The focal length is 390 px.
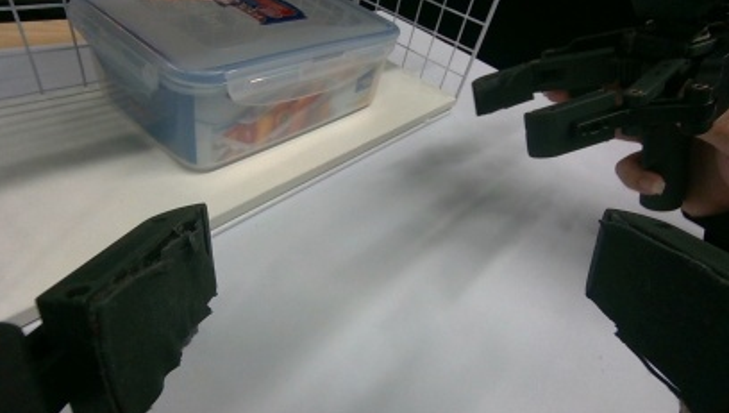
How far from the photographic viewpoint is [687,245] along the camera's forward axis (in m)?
0.069

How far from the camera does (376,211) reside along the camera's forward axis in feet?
0.884

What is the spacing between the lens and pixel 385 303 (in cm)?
21.6

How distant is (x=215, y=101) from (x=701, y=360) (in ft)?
0.700

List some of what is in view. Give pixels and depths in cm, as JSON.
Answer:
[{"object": "container", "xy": [227, 74], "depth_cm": 20.0}]

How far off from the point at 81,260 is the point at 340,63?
0.188 m

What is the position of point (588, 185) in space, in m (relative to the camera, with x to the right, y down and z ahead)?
(0.213, -0.020, 0.366)

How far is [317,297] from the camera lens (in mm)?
208

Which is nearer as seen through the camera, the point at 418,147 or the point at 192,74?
the point at 192,74

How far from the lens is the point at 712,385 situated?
6.3 cm

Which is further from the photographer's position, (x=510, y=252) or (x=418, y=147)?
(x=418, y=147)

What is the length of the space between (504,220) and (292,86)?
0.183m

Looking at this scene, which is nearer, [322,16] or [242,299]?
[242,299]

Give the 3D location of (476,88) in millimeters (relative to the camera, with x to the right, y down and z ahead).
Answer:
(73, -77, 254)

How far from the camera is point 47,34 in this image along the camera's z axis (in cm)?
33.4

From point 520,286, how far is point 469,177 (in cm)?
10.9

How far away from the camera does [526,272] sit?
0.855 ft

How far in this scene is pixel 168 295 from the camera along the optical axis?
6.8cm
